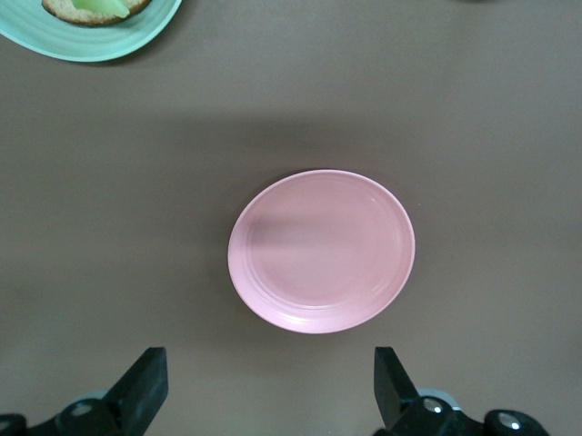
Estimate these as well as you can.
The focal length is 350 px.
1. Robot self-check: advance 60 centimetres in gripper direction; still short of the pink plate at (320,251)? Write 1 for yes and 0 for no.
0
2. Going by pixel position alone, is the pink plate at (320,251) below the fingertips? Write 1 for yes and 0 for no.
0
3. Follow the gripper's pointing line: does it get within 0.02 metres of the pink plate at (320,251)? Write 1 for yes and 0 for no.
0
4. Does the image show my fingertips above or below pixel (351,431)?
above
